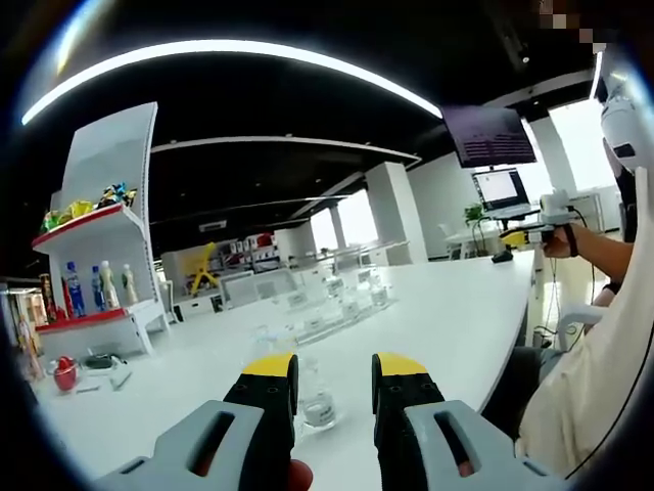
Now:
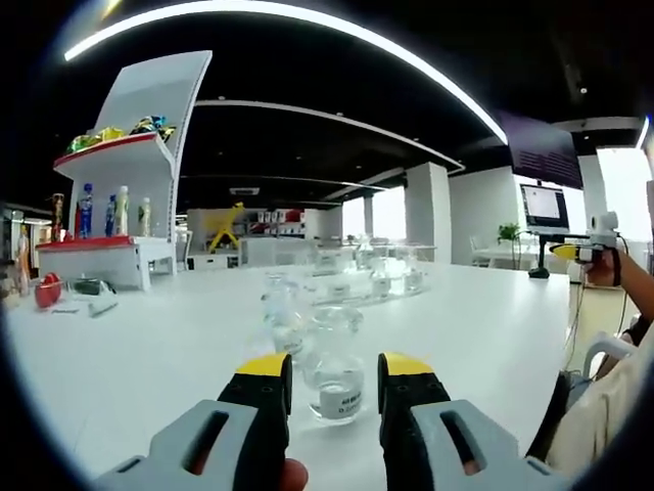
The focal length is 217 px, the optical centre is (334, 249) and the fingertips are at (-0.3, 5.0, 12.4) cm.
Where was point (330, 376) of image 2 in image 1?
[309, 400]
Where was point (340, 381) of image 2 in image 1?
[317, 401]
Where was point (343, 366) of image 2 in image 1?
[318, 391]
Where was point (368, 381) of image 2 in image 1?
[337, 397]
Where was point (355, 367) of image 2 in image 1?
[324, 391]
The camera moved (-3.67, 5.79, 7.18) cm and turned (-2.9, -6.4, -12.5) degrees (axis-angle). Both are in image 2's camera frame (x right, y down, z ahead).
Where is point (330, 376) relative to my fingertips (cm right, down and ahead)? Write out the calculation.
In image 1: (309, 400)
Lens distortion: too large to triangulate
Depth by eye ≈ 13.1 cm
Right of the camera ≈ -0.2 cm
Down from the camera ≈ 8.8 cm
Offset = (right, down, depth) - fingertips = (-0.2, 8.8, 13.1) - (-0.3, 5.0, 12.4) = (0.1, 3.8, 0.7) cm
Between the fingers? no
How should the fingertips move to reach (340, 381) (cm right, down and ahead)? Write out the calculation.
In image 1: (317, 401)
Lens distortion: too large to triangulate
Depth by eye ≈ 13.0 cm
Right of the camera ≈ 0.5 cm
Down from the camera ≈ 9.1 cm
Offset = (right, down, depth) - fingertips = (0.5, 9.1, 13.0) - (-0.3, 5.0, 12.4) = (0.8, 4.1, 0.6) cm
Between the fingers? no
